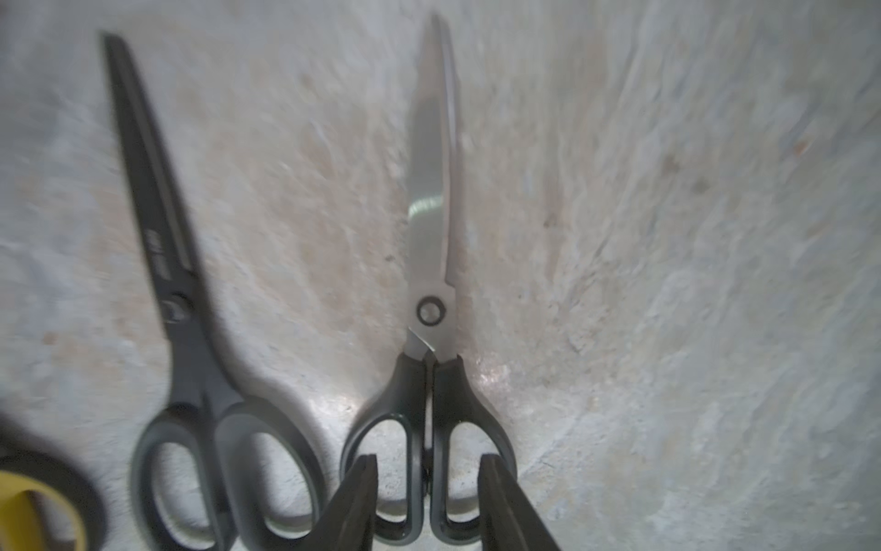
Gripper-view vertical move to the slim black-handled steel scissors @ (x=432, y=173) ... up
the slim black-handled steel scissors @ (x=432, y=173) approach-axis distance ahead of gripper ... 44 mm
